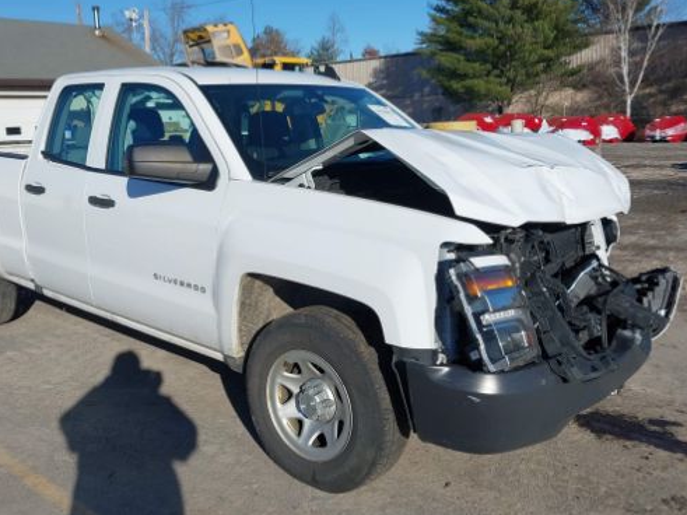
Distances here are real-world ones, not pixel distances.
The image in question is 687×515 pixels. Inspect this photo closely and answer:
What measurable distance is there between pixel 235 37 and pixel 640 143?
2735 cm

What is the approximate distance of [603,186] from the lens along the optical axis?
3817 millimetres

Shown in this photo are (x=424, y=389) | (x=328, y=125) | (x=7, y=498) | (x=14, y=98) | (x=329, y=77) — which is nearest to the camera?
(x=424, y=389)

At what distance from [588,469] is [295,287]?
1.77 m

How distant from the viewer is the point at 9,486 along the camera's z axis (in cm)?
378

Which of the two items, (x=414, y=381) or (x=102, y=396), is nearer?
(x=414, y=381)

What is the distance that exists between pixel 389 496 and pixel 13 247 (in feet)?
11.5

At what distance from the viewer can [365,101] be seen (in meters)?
5.22

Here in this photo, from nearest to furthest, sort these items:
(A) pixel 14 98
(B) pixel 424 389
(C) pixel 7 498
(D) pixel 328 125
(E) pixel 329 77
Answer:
(B) pixel 424 389 < (C) pixel 7 498 < (D) pixel 328 125 < (E) pixel 329 77 < (A) pixel 14 98

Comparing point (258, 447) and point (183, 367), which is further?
point (183, 367)

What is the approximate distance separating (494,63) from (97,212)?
142ft

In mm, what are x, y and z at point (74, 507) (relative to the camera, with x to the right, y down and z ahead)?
(-1307, 1215, 3590)

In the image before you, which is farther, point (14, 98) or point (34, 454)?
point (14, 98)

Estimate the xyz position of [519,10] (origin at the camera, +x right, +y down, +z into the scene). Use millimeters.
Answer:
(10038, -14093, 43865)

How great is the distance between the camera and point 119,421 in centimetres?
456

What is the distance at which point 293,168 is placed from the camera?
3.81 metres

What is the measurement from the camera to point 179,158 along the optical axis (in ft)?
12.5

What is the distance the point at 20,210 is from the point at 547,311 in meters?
3.87

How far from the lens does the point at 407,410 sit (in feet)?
10.9

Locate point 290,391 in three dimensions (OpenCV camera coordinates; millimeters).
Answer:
(-267, 669, 3754)

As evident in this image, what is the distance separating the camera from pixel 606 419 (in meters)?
4.51

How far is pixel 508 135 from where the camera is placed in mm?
4435

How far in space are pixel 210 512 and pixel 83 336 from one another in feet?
10.3
